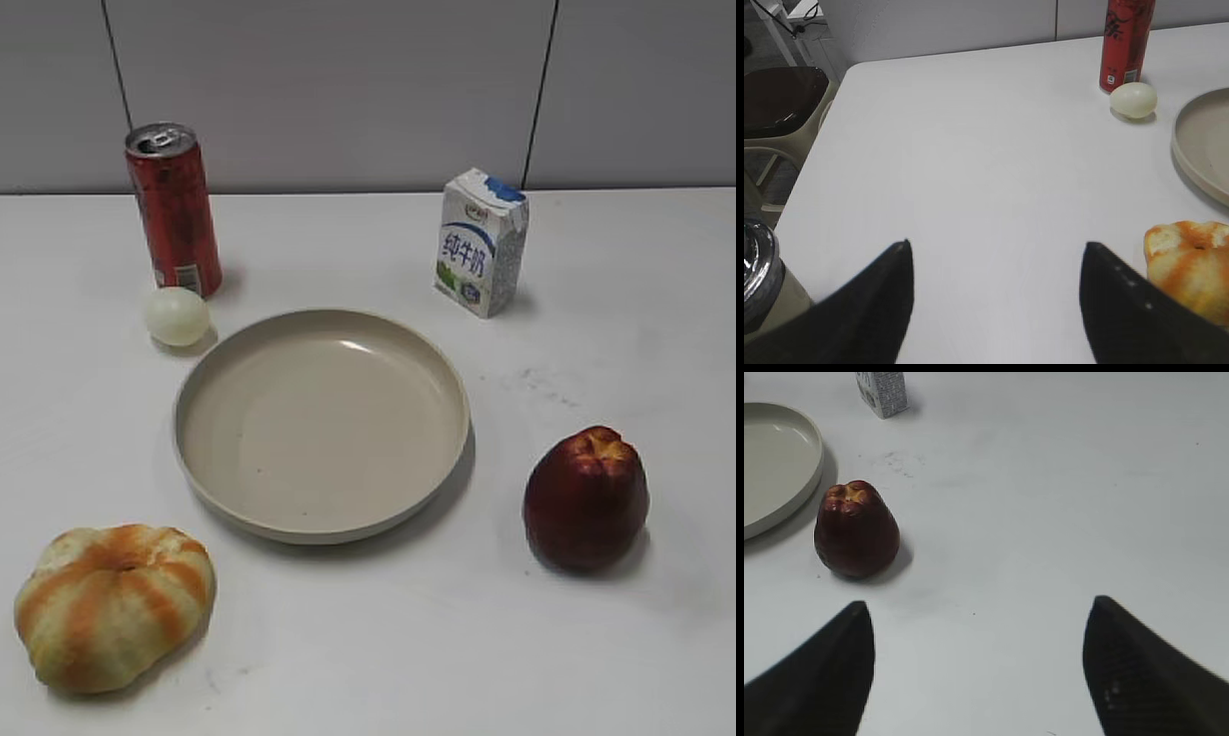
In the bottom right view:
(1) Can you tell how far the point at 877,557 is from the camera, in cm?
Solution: Approximately 36.8 cm.
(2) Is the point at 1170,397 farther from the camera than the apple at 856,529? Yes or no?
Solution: Yes.
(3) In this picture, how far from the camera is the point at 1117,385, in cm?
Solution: It's about 56.3 cm away.
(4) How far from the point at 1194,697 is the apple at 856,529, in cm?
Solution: Roughly 30.8 cm.
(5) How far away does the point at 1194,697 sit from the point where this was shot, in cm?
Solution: That's 7.3 cm.
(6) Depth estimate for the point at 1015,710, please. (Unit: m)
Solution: 0.324 m, roughly.
